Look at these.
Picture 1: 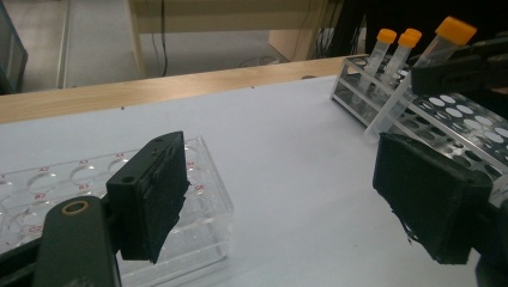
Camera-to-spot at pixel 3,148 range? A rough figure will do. 11 inches
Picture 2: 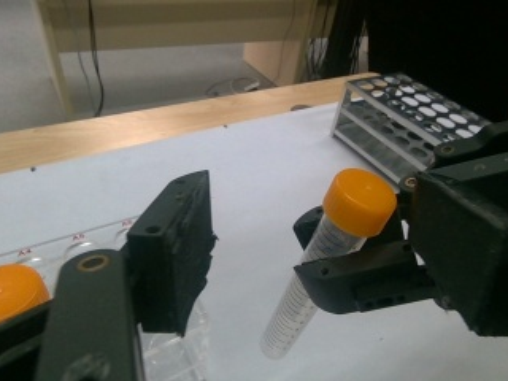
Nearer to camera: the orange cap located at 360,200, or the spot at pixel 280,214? the orange cap located at 360,200
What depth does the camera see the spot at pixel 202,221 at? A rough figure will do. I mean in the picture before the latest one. 7 inches
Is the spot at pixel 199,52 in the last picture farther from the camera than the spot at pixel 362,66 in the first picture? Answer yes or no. yes
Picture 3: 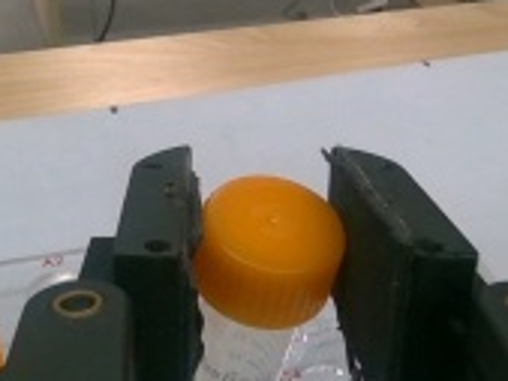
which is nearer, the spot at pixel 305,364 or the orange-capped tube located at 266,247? the orange-capped tube located at 266,247
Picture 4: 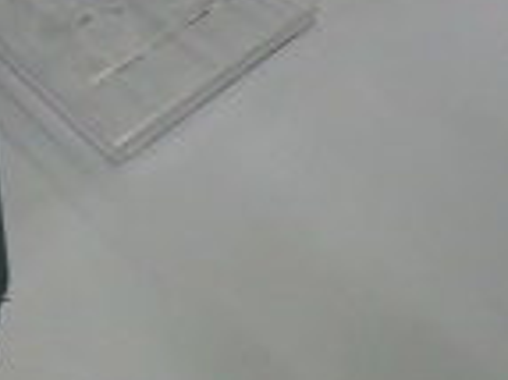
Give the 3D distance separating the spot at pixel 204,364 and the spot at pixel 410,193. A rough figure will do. 3 inches
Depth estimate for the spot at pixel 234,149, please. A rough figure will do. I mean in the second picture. 15 inches
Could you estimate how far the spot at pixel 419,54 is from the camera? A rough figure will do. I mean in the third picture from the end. 47 inches
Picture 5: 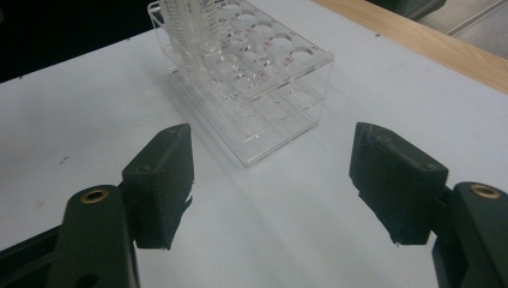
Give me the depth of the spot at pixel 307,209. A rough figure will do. 7 inches
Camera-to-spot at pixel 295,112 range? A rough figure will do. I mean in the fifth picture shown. 10 inches
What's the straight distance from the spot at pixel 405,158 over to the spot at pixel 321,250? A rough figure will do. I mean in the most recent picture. 5 inches
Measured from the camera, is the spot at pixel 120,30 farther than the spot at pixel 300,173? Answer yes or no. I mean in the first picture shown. yes
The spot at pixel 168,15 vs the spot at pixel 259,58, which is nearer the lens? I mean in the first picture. the spot at pixel 168,15
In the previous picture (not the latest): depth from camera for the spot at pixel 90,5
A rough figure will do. 8 inches
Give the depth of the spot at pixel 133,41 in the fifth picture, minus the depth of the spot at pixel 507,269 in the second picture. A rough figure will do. 11 inches
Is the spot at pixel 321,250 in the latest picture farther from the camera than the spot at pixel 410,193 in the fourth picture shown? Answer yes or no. no
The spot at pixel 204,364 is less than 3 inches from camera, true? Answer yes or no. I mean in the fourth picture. no
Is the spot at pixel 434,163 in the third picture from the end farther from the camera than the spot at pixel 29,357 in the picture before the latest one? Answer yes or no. yes
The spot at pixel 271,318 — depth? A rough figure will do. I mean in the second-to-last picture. 7 inches
